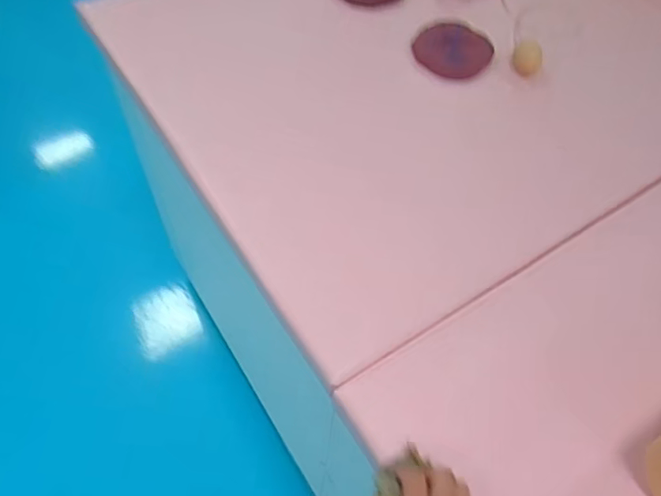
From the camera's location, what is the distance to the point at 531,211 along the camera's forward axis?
34.44 inches

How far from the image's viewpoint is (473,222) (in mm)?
929

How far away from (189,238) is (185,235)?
0.043 feet

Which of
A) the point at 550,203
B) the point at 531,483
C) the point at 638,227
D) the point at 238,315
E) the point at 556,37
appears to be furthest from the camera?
the point at 238,315

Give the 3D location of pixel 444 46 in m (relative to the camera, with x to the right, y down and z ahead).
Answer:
(0.194, -0.341, 0.908)

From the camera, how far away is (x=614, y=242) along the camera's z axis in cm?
72.1

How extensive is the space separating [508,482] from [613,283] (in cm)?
29.1

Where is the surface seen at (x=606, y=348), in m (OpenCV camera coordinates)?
(0.330, 0.121, 0.624)

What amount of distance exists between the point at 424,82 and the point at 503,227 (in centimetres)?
29.5

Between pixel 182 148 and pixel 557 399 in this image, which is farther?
pixel 182 148

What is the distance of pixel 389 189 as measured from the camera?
99.8cm

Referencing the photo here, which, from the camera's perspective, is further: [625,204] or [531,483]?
[625,204]

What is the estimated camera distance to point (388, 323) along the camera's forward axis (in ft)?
3.186

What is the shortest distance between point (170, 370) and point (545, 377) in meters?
1.308

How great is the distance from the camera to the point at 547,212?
0.861m

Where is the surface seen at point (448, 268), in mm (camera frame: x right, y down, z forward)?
(209, 37, 939)

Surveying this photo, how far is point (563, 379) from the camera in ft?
2.043

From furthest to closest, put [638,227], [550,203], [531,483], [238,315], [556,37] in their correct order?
1. [238,315]
2. [556,37]
3. [550,203]
4. [638,227]
5. [531,483]

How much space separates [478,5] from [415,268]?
1.688 ft

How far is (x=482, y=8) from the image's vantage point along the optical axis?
1003 millimetres

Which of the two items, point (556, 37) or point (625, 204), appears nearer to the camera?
point (625, 204)

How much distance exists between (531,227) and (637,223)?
0.167 m

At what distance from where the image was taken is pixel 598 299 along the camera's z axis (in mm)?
668
